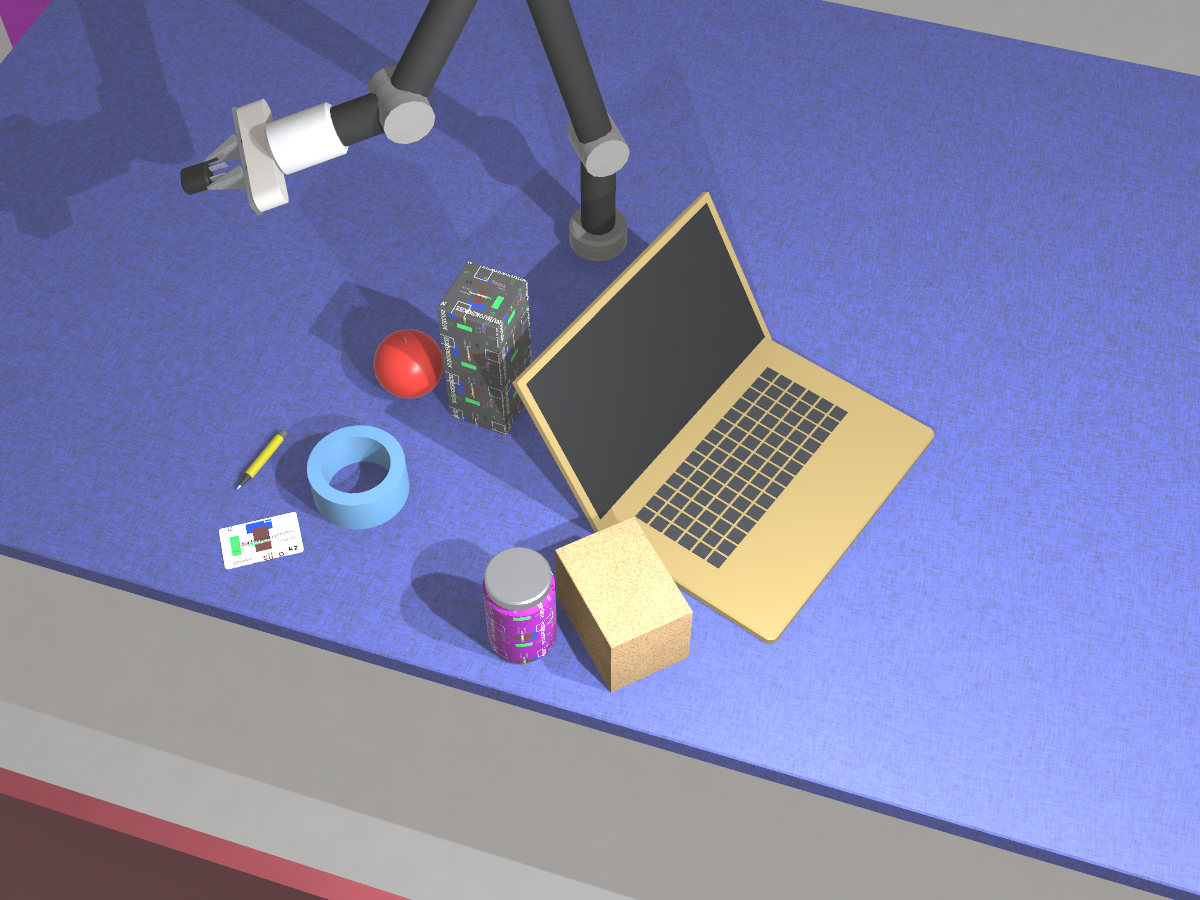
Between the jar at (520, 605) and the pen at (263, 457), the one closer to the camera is the jar.
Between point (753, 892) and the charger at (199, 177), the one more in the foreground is the charger at (199, 177).
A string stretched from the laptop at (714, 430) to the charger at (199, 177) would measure 0.6 m.
